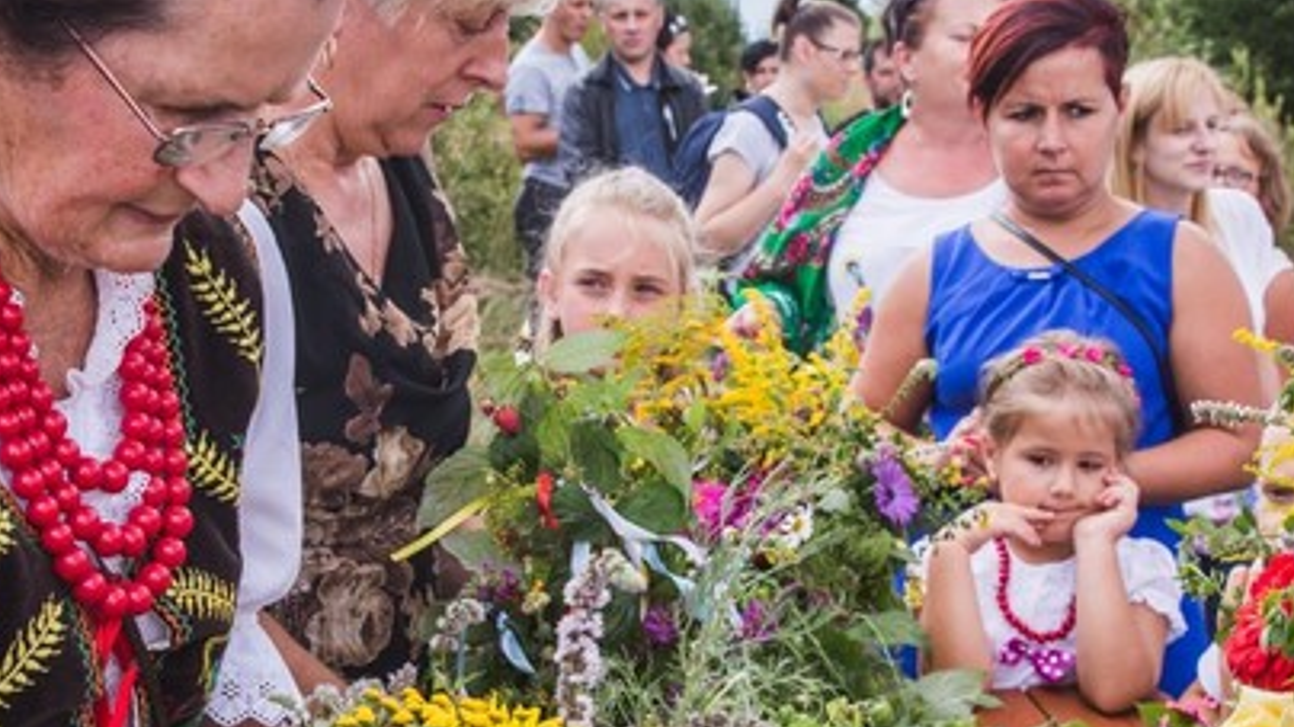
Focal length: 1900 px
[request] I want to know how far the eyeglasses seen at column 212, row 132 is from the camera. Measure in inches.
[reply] 38.3 inches
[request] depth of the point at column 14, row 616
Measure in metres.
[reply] 0.951 metres
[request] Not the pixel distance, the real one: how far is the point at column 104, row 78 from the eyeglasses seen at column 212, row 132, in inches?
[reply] 2.4 inches
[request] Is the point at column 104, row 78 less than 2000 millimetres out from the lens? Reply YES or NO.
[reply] YES
